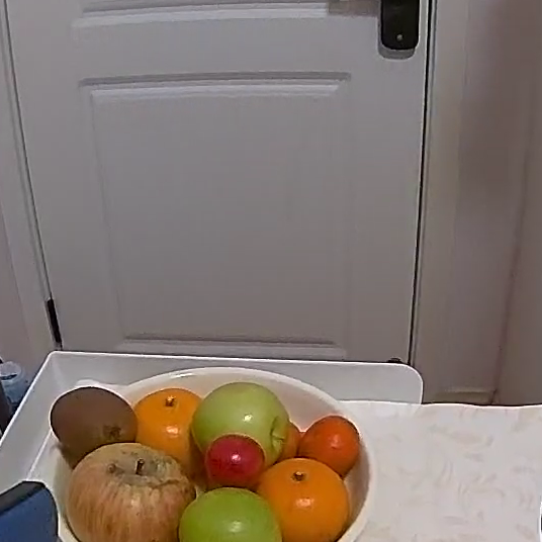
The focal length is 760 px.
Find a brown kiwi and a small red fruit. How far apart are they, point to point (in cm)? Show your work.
Brown kiwi: at (88, 423), depth: about 42.5 cm
Small red fruit: at (235, 461), depth: about 38.7 cm
Difference in the image plane: about 9.0 cm
Depth difference = 42.5 - 38.7 = 3.8 cm
Distance = sqrt(difference in the image plane^2 + depth difference^2) = sqrt(9.0^2 + 3.8^2) = 9.8 cm
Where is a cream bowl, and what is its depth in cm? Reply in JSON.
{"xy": [348, 529], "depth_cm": 41.4}
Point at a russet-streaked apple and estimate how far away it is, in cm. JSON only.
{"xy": [127, 504], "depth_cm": 37.4}
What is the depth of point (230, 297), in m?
1.538
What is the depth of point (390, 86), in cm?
128.9
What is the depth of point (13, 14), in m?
1.245
